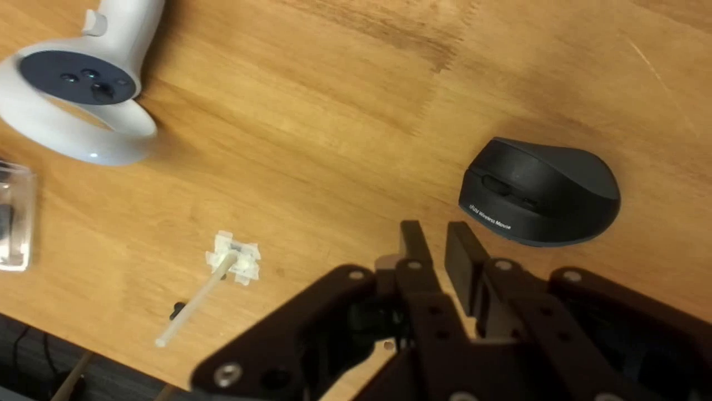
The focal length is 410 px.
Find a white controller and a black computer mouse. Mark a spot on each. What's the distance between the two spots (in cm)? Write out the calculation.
White controller: at (119, 55), depth ≈ 27.2 cm
Black computer mouse: at (548, 195), depth ≈ 25.4 cm
Gap across the image ≈ 29.3 cm
Depth gap = 27.2 - 25.4 = 1.8 cm
Straight-line distance = sqrt(gap across the image^2 + depth gap^2) = sqrt(29.3^2 + 1.8^2) = 29.4 cm
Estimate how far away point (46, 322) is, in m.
0.420
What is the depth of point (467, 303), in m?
0.143
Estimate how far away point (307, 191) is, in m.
0.324
